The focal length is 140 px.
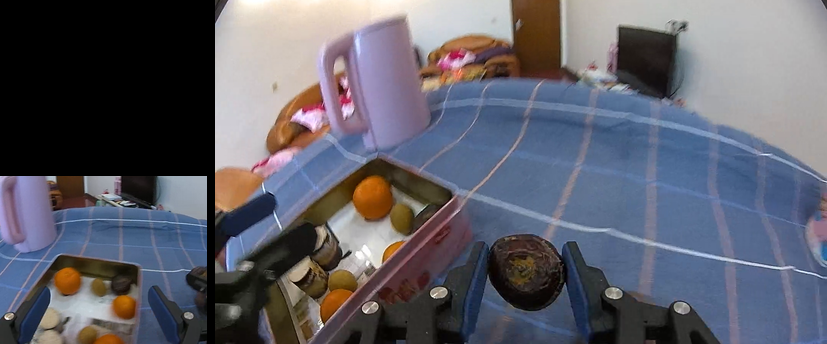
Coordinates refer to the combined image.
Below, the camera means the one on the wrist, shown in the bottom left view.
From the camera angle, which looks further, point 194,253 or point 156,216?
point 156,216

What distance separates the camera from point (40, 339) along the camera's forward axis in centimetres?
13.3

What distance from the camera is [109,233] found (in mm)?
382

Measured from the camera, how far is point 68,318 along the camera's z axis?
190mm

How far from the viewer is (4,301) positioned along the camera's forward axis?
0.20 metres

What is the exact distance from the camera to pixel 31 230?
0.30m

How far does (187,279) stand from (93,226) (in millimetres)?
301

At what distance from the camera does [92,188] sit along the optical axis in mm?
3586

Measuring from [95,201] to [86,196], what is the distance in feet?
2.56

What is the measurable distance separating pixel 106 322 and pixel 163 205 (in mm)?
1685

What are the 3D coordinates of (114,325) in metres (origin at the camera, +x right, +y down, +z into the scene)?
(0.016, 0.094, 0.183)

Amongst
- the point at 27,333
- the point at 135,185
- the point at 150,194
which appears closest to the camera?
the point at 27,333

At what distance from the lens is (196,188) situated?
3.257ft

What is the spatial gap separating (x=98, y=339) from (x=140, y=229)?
1.036 ft

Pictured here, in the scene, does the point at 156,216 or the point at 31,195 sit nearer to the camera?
the point at 31,195

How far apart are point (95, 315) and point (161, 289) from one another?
127 millimetres

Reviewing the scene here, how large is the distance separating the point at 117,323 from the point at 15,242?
27.0cm

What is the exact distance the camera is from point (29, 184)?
0.801ft

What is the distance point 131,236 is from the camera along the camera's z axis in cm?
37.1

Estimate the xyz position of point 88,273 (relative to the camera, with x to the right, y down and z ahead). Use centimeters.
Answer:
(-2.8, 2.6, 26.1)

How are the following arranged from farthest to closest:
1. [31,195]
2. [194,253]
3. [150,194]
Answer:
[150,194]
[194,253]
[31,195]

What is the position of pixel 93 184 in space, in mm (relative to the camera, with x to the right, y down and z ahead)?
(-272, -2057, 3391)

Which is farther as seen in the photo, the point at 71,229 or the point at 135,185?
the point at 135,185
